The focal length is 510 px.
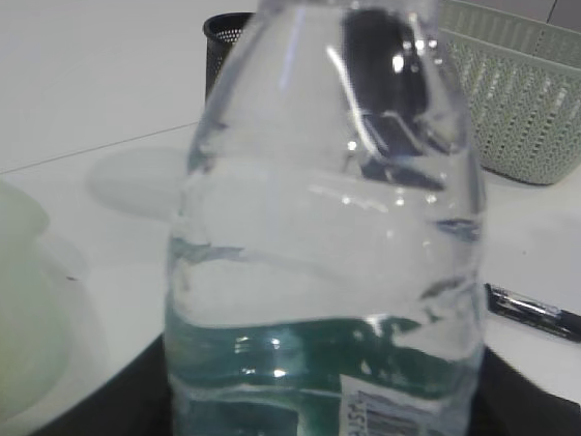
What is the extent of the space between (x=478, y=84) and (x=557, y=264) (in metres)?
0.145

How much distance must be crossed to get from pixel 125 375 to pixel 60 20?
56.9cm

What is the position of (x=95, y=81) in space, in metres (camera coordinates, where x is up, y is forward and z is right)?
(0.115, 0.434, -0.163)

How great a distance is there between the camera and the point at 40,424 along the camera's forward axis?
0.178 m

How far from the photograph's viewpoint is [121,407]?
79 mm

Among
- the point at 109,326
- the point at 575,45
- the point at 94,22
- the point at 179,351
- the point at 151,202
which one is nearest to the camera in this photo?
the point at 179,351

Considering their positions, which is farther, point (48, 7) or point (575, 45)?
point (48, 7)

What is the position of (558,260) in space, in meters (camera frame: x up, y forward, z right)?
(-0.026, 0.308, 0.163)

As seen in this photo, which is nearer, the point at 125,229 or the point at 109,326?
the point at 109,326

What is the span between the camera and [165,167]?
1.098 ft

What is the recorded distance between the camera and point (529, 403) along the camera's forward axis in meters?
0.077

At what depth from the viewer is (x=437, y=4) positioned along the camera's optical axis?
508 mm

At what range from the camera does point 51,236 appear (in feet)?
0.858

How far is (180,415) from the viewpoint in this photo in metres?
0.094

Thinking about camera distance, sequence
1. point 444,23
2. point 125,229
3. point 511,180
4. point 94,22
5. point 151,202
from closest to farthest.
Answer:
point 125,229 → point 151,202 → point 511,180 → point 444,23 → point 94,22

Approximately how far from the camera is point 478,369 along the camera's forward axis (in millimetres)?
87

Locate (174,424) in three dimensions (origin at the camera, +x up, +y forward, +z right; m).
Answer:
(-0.035, 0.090, -0.020)

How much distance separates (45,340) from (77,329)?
1.3 centimetres

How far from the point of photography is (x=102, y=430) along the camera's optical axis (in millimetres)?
73

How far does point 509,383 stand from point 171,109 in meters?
0.372

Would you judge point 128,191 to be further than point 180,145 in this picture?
No

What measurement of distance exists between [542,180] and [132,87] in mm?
340
